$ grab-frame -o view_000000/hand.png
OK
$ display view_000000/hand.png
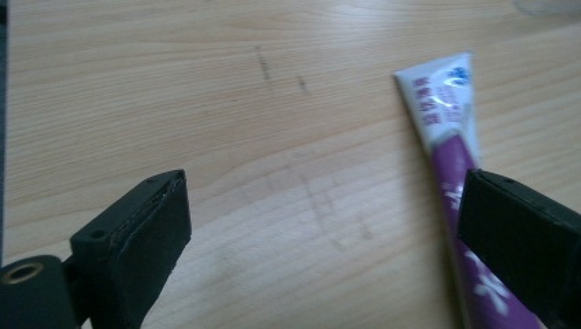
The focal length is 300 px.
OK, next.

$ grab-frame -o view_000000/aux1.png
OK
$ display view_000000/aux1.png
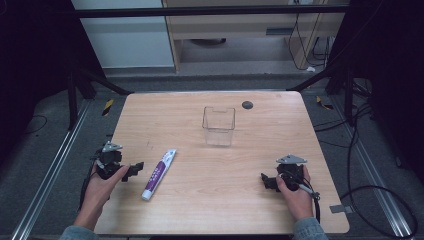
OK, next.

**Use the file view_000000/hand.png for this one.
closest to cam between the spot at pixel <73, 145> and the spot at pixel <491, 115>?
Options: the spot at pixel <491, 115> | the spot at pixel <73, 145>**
the spot at pixel <73, 145>

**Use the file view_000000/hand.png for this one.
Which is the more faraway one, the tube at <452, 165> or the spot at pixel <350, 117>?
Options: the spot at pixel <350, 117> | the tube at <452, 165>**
the spot at pixel <350, 117>

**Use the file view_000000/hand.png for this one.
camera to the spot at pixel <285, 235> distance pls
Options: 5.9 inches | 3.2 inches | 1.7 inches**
5.9 inches

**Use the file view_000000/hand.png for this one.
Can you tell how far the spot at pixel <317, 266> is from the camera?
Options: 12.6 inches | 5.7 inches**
5.7 inches

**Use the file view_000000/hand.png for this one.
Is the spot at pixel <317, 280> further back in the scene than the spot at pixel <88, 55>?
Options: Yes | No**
No

